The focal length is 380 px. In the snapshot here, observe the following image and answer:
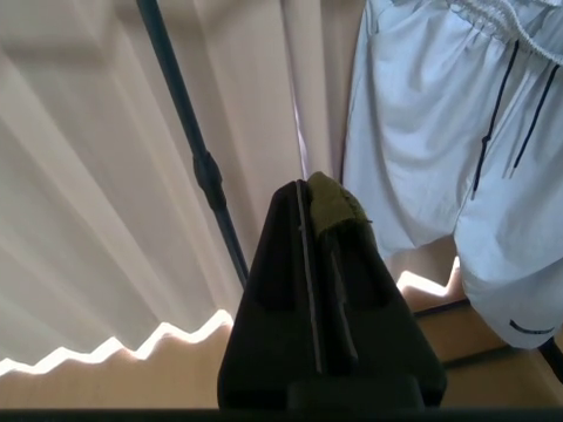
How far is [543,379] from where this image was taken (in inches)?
40.96

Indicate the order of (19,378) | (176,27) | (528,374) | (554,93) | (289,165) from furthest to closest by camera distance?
(19,378) → (528,374) → (289,165) → (176,27) → (554,93)

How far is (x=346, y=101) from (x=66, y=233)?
2.270 ft

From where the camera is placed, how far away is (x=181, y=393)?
3.863 feet

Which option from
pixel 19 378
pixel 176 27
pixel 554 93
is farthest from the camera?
pixel 19 378

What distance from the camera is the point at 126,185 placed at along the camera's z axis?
0.777 m

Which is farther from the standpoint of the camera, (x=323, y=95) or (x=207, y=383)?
(x=207, y=383)

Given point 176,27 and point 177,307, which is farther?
point 177,307

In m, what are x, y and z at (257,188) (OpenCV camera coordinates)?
(-0.057, -0.054, 0.890)

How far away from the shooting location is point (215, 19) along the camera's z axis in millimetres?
600

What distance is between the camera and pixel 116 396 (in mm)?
1201

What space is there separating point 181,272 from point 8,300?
44.9 cm

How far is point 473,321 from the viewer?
116.0cm

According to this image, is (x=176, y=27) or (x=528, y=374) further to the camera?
(x=528, y=374)

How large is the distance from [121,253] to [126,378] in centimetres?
51.7

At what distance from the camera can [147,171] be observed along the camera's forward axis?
0.787 m

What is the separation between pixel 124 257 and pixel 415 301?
0.874 meters

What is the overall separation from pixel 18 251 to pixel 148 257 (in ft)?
0.912

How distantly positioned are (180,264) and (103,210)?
0.271 m

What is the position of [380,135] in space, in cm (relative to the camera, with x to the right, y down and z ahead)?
(17.6, -13.6, 69.3)

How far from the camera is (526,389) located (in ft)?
3.378

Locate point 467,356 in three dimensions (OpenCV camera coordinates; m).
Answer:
(0.525, 0.413, 1.096)

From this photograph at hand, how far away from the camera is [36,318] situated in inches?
42.68
